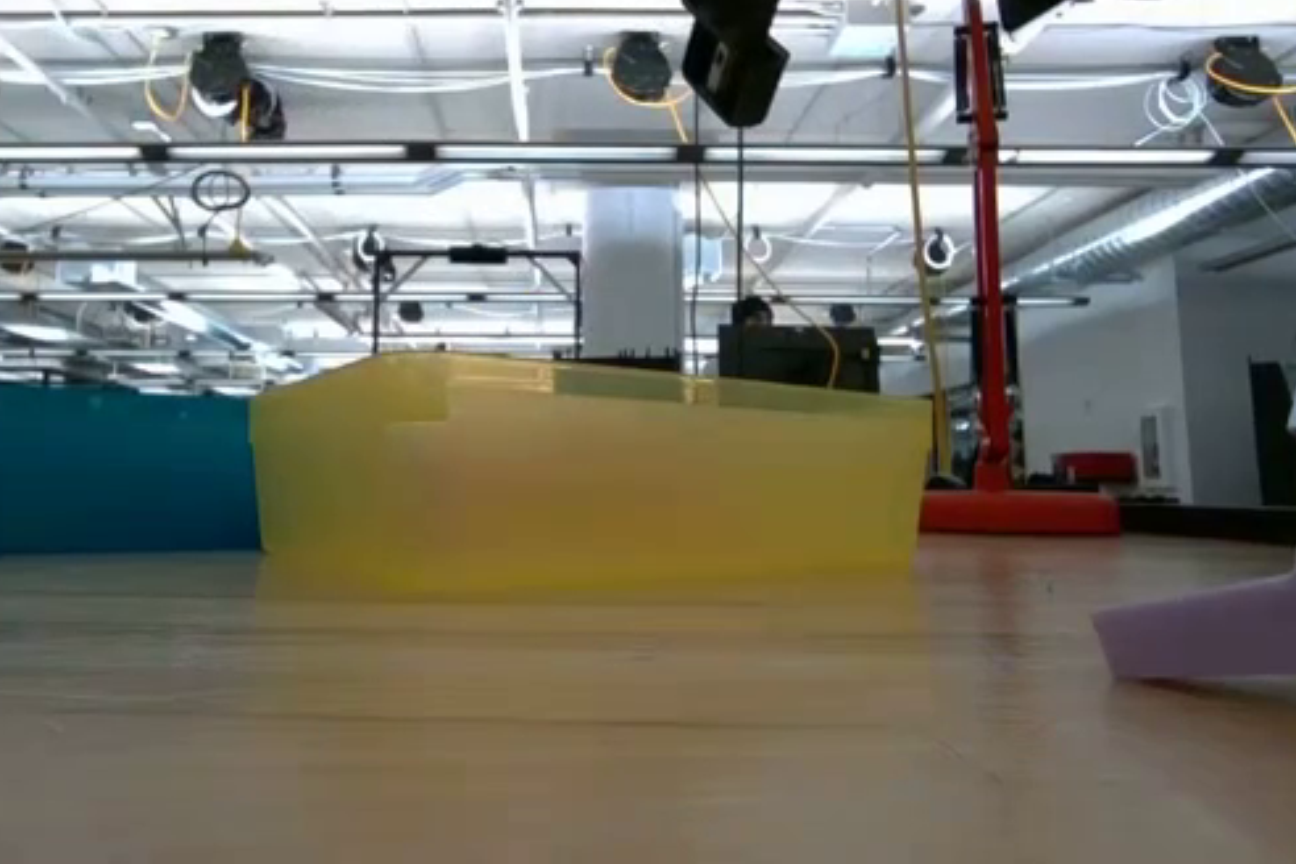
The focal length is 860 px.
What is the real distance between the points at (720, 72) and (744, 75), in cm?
2.9
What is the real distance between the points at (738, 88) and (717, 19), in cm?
2.8
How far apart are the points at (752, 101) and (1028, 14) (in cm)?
12.8
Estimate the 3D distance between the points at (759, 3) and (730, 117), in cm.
4.8
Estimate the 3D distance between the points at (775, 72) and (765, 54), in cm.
1.1
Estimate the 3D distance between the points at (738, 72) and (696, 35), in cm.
5.4
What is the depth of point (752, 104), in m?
0.365
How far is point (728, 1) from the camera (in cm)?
33.3
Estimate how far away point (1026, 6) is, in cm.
37.1
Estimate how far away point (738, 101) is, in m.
0.362
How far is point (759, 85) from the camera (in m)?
0.359
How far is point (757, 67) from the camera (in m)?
0.353
